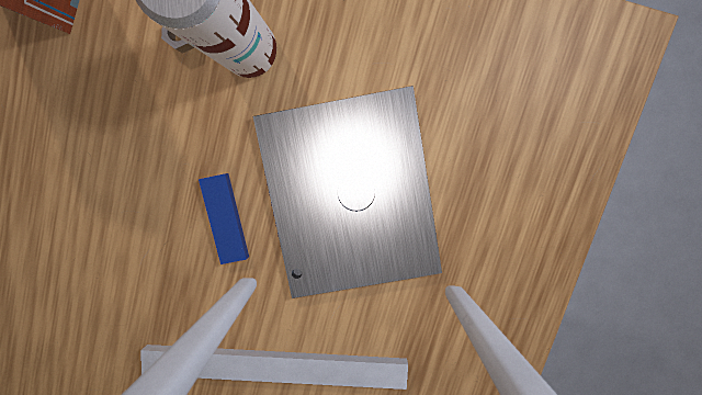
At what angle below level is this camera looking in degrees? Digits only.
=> 83
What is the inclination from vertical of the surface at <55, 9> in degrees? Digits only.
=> 0
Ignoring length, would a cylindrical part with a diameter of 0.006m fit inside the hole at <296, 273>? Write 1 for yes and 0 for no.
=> 1
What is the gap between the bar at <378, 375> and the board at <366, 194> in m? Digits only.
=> 0.064
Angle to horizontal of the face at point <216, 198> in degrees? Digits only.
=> 0
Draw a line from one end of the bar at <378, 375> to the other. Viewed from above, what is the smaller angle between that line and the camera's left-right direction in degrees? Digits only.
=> 3
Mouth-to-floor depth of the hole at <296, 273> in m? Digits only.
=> 0.009
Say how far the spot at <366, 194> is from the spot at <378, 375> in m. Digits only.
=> 0.187
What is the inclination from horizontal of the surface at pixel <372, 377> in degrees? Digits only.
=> 0
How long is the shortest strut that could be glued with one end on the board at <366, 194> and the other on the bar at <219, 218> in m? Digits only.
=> 0.036
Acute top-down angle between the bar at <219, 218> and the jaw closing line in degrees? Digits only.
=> 76
